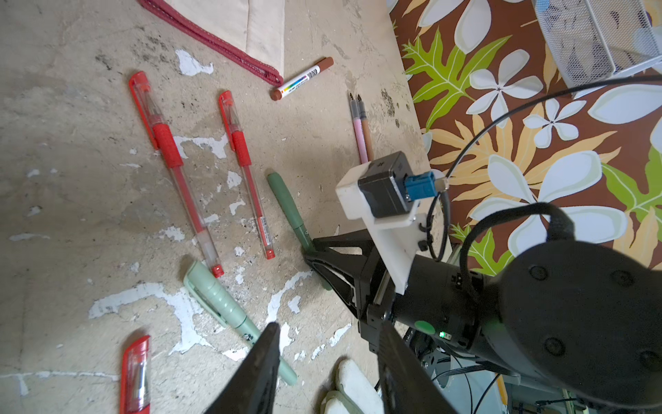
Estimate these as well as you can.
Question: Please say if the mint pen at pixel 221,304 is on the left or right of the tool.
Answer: Left.

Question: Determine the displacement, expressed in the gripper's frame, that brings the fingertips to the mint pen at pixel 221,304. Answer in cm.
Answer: Left: 7.8 cm, down: 5.0 cm, forward: 6.2 cm.

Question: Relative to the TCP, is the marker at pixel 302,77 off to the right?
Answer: No.

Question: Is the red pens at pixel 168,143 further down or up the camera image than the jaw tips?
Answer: Up.

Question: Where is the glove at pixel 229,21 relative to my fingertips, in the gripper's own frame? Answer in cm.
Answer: Left: 9.2 cm, up: 13.4 cm, forward: 21.1 cm.

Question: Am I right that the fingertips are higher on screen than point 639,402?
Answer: Yes.

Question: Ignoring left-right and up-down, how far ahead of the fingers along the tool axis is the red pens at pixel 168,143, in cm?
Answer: Approximately 10.6 cm.

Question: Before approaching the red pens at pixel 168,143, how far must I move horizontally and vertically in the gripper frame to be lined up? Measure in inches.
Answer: Left: 4.5 in, up: 2.0 in.

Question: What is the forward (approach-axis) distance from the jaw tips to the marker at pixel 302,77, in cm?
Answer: Approximately 25.6 cm.

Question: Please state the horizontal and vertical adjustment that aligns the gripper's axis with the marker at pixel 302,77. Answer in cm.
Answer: Left: 2.9 cm, up: 9.1 cm.

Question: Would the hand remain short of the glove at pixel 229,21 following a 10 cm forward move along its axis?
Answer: Yes.

